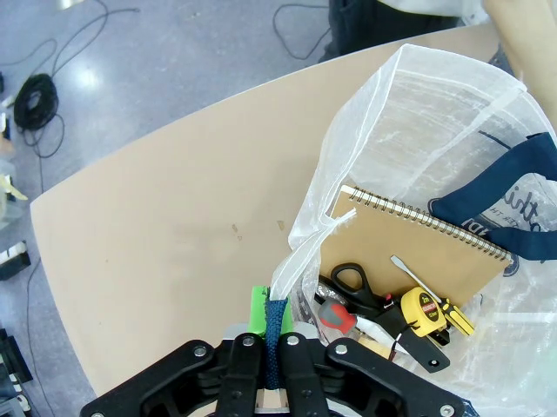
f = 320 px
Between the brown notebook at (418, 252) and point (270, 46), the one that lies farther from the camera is point (270, 46).
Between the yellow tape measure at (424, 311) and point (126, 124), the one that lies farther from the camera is point (126, 124).
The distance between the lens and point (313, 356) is 9.9 cm.
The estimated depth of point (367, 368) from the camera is 8.7 cm.
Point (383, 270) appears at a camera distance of 29.1 cm.
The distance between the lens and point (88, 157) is 135.9 cm.
